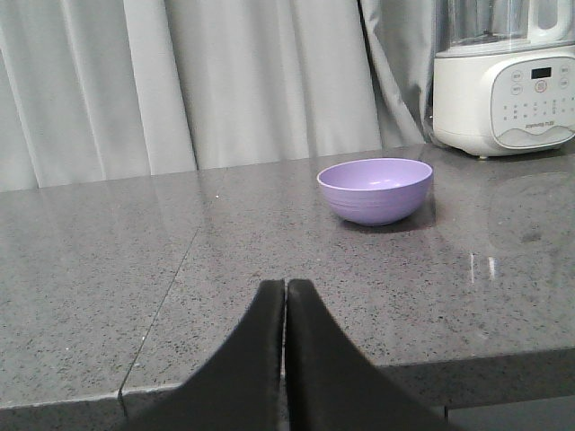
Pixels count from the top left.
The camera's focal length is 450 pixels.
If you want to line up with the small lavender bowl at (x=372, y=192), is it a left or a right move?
right
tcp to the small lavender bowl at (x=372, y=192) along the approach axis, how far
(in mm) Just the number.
342
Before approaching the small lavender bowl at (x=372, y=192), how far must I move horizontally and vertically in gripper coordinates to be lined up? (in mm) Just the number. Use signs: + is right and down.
[93, 92]
